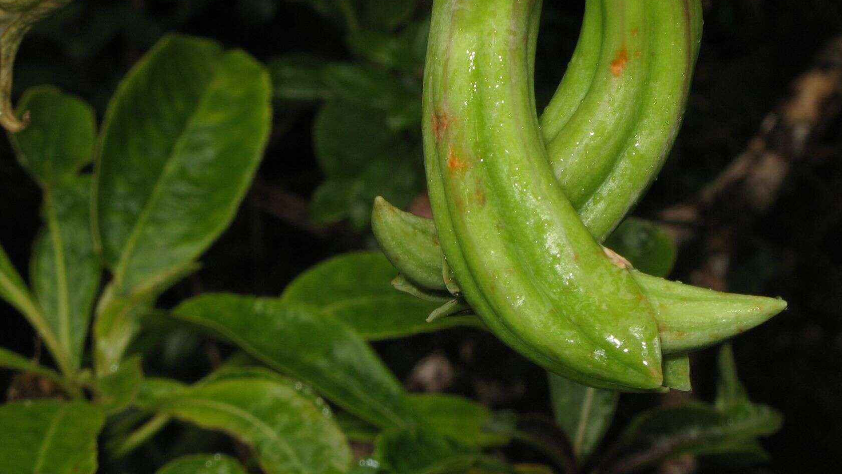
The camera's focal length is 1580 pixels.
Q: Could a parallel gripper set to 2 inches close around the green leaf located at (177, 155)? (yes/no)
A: Yes.
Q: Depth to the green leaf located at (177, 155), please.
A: 9.5 inches.
